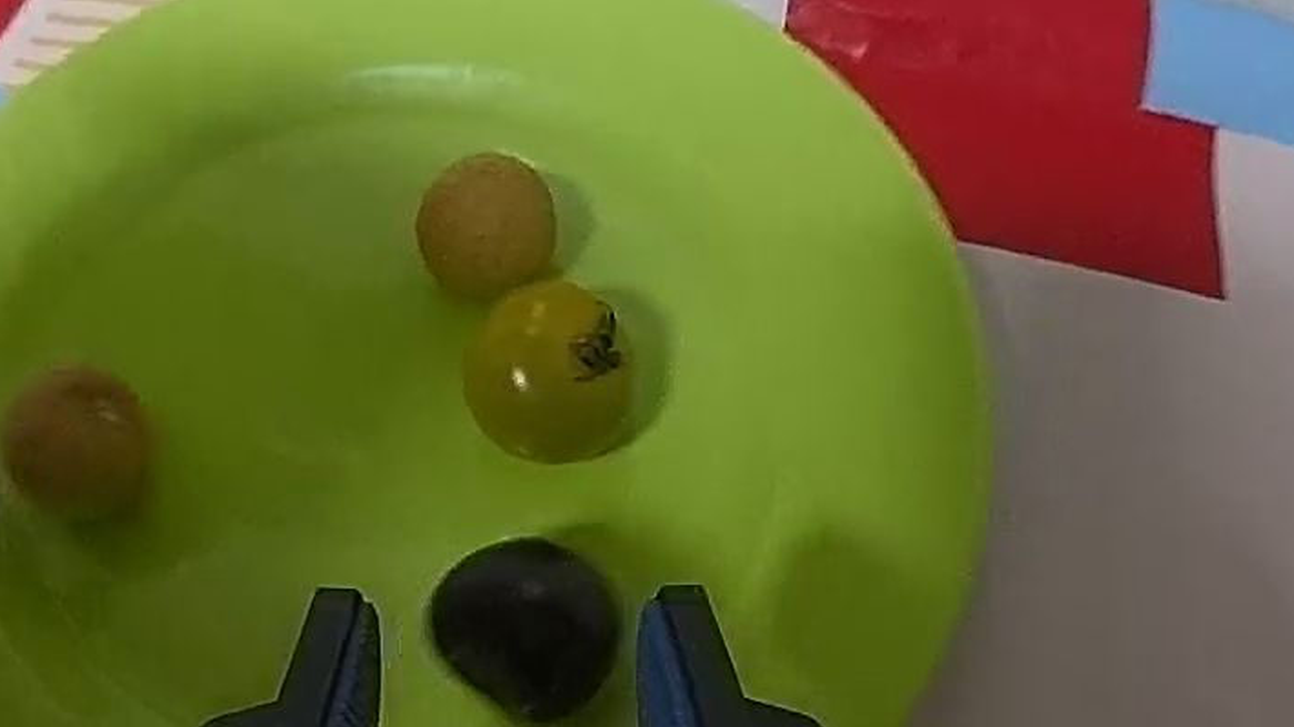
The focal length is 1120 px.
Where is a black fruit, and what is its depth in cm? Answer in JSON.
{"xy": [523, 627], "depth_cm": 15.3}
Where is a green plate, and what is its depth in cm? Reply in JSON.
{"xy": [164, 197], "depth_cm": 23.1}
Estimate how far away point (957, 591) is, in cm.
15.4
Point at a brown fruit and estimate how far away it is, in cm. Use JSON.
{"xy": [75, 440], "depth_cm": 17.9}
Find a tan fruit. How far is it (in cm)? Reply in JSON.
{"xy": [485, 223], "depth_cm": 19.6}
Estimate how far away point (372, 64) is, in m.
0.237
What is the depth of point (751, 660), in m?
0.160
